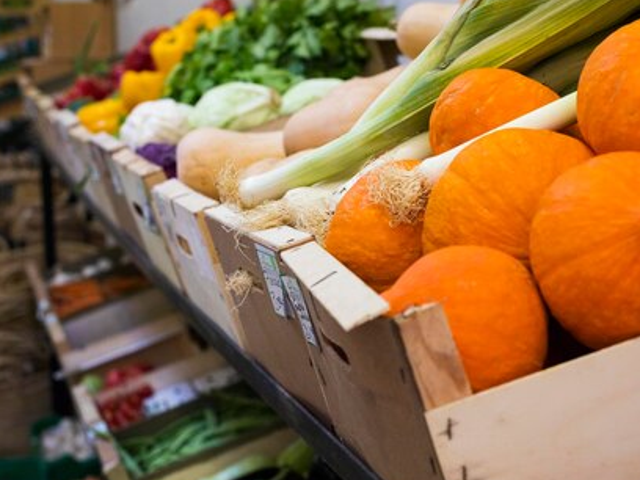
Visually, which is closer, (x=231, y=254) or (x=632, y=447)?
(x=632, y=447)

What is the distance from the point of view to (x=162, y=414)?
2.76 m

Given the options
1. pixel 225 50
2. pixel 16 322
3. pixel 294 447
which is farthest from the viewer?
pixel 16 322

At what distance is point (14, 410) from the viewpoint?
460 centimetres

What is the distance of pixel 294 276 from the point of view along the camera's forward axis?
101cm

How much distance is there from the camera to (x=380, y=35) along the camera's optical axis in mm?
2562

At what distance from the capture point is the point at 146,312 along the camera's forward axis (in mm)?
3784

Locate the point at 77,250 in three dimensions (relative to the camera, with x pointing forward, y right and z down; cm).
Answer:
(534, -117, 5)

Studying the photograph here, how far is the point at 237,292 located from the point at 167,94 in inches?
74.0

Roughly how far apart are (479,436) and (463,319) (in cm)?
12

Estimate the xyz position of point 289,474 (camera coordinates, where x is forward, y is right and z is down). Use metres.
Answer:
(2.09, -0.06, 0.45)

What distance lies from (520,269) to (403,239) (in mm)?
172

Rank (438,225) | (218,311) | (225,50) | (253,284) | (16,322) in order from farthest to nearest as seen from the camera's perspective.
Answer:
(16,322), (225,50), (218,311), (253,284), (438,225)

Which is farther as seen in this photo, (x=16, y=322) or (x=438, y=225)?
(x=16, y=322)

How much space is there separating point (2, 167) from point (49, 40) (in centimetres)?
163

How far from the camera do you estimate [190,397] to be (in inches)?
113

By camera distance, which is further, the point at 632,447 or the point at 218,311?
the point at 218,311

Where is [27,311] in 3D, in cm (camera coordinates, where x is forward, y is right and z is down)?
(460, -122, 30)

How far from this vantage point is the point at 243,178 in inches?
60.9

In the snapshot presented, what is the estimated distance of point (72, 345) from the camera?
12.4 ft

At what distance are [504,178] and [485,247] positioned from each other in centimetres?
7

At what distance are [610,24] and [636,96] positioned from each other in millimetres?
282

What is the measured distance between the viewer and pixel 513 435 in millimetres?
781
